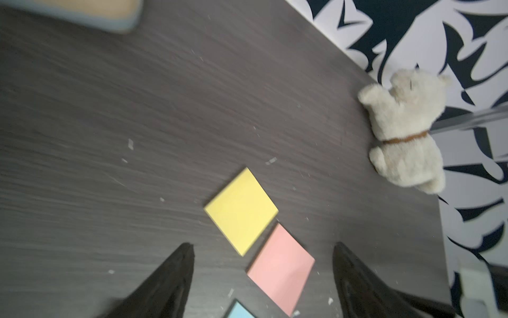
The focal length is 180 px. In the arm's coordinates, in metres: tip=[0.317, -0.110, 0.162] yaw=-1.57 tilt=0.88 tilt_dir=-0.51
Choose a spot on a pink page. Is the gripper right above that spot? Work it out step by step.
Pink page: at (279, 270)
Spot straight below the gripper: (197, 226)
Offset right in the picture ≈ 0.118 m
Offset up in the picture ≈ -0.061 m
Picture right, in the arm's axes = (cos(yaw), sin(yaw)) = (cos(-1.57), sin(-1.57)) = (0.001, -1.000)
Picture up, in the arm's axes = (-sin(yaw), cos(yaw)) = (1.000, 0.001)
Move = offset right × picture right + offset up × picture up = 0.118 × (0.001, -1.000) + (-0.061) × (1.000, 0.001) = (-0.061, -0.118) m
New position = tip + move = (0.317, -0.110) + (-0.061, -0.118) = (0.256, -0.228) m
Length of the move = √((-0.061)² + (-0.118)²) = 0.133 m
Lined up (within 0.02 m)? 0.133 ≥ 0.02, so no
